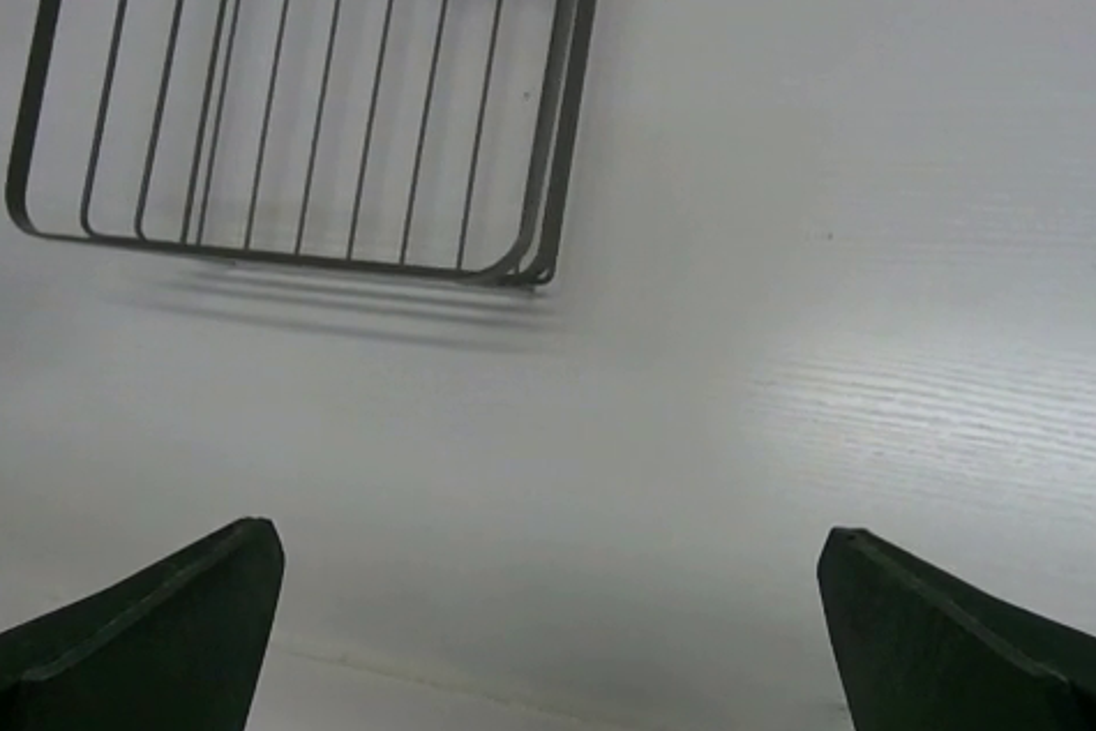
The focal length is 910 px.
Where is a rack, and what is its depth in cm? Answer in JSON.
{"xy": [289, 70], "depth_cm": 48.9}
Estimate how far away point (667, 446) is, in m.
0.420
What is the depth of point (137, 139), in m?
0.516
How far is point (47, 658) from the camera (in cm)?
8.8
